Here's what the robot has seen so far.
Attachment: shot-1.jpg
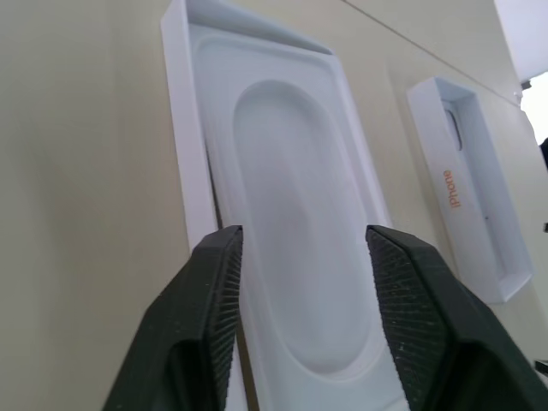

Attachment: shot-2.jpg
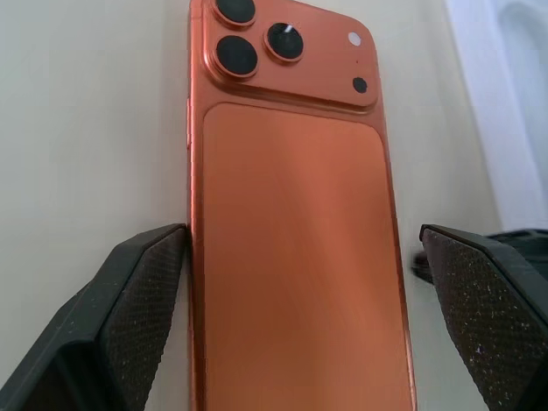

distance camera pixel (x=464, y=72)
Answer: 17.6 cm.
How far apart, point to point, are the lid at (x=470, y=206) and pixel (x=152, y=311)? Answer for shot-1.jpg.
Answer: 27.2 cm.
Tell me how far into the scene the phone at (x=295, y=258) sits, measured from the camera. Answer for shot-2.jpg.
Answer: 10.1 cm.
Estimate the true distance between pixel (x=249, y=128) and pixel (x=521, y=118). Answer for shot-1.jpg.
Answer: 58.7 cm.
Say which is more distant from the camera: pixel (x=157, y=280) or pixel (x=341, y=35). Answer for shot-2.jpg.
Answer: Pixel (x=341, y=35).
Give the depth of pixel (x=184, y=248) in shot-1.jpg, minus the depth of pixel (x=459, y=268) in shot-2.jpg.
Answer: 4.3 cm.
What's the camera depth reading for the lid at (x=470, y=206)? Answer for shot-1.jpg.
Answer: 26.8 cm.
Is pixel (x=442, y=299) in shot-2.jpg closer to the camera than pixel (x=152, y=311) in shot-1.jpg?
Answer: No.
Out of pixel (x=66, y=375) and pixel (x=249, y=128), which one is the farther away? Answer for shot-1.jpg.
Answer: Pixel (x=249, y=128).
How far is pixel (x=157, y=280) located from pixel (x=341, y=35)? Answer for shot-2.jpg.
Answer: 10.3 cm.
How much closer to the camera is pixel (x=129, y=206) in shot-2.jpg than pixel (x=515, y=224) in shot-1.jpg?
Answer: 21.7 cm.
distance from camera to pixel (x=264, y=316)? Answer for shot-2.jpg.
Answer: 9.3 cm.
